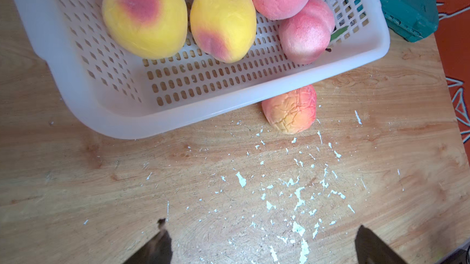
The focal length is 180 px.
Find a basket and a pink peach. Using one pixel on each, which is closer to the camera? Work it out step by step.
Basket: pixel (133, 97), depth ≈ 18.4 cm
Pink peach: pixel (289, 110), depth ≈ 22.5 cm
Compare the depths: 18.4 < 22.5
Closer to the camera: basket
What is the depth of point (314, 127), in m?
0.309
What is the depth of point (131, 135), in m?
0.122
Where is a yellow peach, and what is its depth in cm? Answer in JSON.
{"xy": [144, 7], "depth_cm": 16.2}
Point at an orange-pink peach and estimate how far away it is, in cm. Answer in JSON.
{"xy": [306, 31], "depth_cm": 24.2}
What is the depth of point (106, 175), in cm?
19.5
